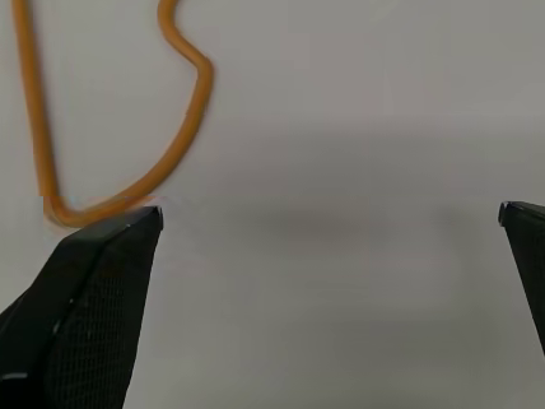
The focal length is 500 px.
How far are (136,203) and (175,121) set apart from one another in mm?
25

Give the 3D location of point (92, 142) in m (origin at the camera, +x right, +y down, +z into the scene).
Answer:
(-0.049, -0.017, 0.137)

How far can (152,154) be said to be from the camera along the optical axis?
0.449 ft

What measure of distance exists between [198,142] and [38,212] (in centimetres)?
4.5

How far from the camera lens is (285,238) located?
0.421 feet

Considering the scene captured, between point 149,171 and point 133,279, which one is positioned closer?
point 133,279

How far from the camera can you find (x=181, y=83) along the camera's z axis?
0.142m

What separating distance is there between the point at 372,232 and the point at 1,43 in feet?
0.383

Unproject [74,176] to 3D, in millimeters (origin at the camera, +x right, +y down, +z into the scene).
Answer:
(-53, -8, 135)

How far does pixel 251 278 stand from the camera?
0.122 meters

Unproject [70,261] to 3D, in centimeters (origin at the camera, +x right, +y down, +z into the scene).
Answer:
(-2.8, 0.8, 7.1)

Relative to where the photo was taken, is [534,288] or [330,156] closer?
[534,288]

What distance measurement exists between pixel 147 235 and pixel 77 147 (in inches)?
2.24

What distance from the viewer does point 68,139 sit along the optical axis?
0.137m

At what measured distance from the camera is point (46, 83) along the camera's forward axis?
0.140 metres

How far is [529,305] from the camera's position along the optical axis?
3.70 inches

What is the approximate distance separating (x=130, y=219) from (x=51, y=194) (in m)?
0.057

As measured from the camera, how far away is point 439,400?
9.7 centimetres

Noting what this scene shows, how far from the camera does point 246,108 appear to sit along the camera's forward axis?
14.1cm

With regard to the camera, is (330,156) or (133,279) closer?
(133,279)
